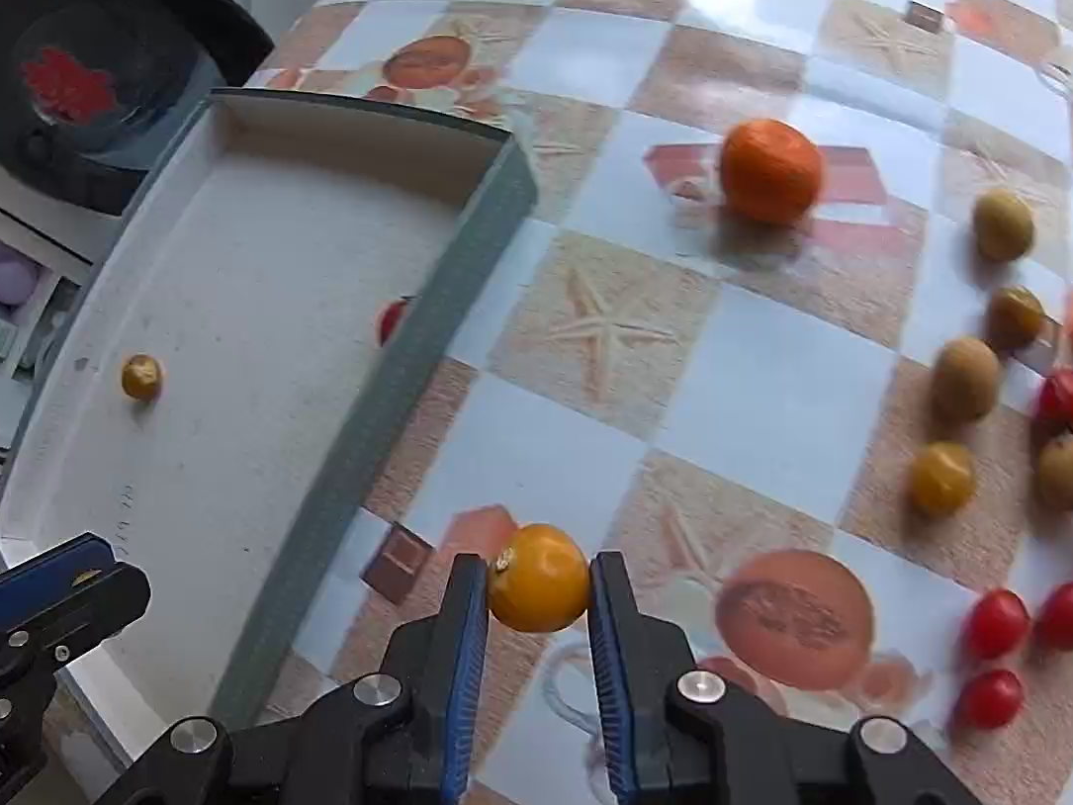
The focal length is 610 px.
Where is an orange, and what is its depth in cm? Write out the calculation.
Location: (540, 574)
Edge pixels: (538, 524), (538, 632)
Apparent size = 632 - 524 = 108 px
Real size ~ 2.2 cm
Distance = focal length * real size / apparent size = 610 * 2.2 / 108 = 12.4 cm
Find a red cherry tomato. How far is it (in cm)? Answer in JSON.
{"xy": [996, 622], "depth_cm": 13.5}
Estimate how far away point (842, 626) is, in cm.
16.4
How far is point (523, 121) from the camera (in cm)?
24.6
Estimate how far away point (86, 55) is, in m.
0.43
